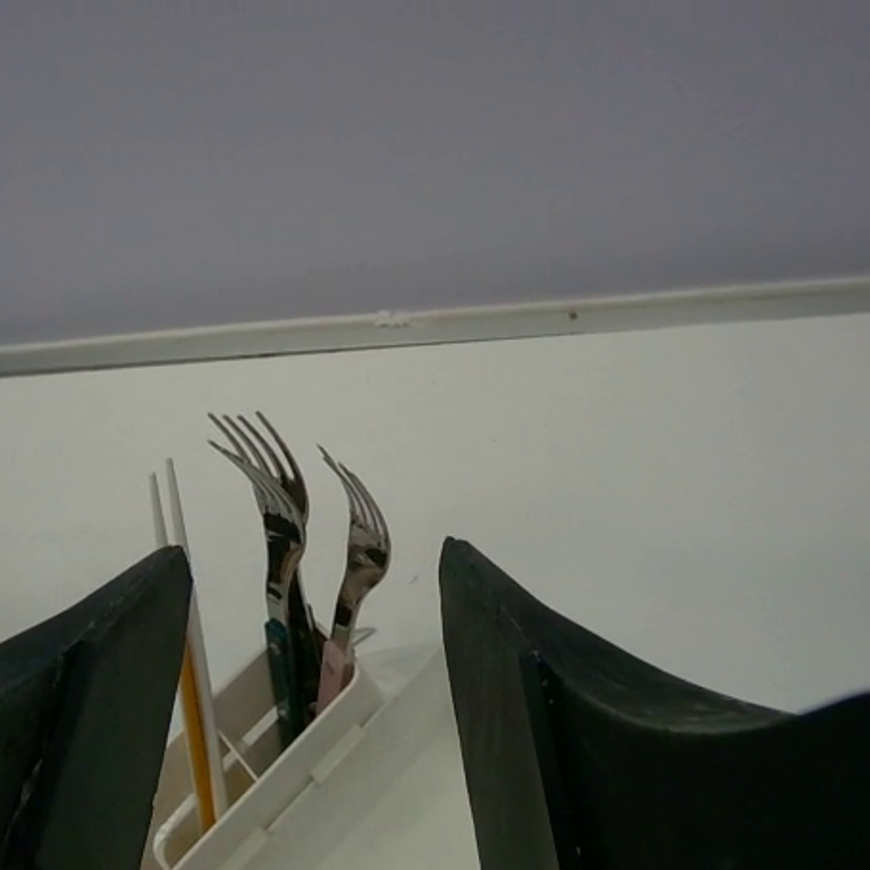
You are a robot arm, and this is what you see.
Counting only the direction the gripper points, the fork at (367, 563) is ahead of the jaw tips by 8 centimetres.
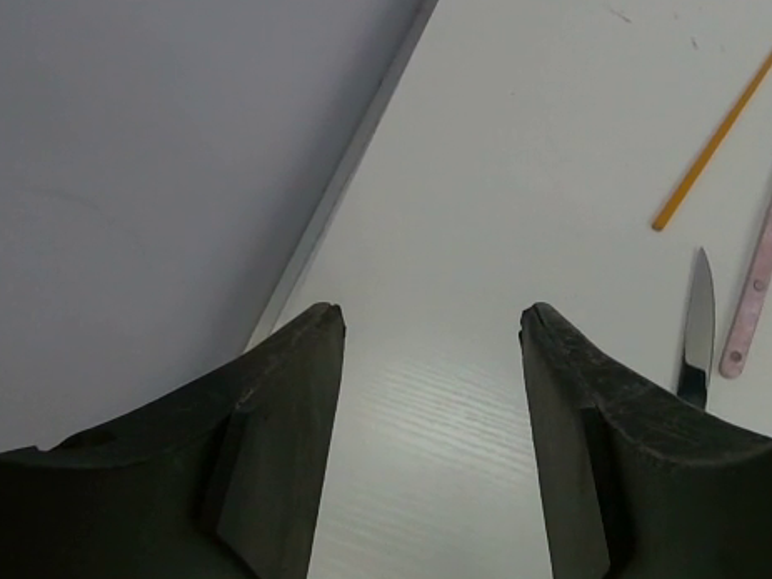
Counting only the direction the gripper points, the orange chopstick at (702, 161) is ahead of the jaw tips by 22 centimetres.
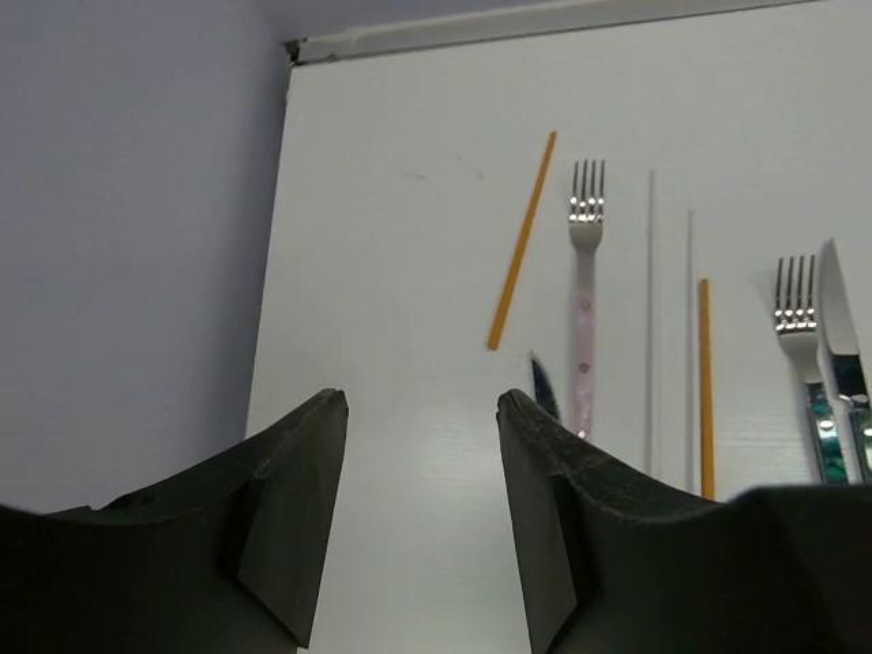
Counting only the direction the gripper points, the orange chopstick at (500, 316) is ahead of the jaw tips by 18 centimetres.
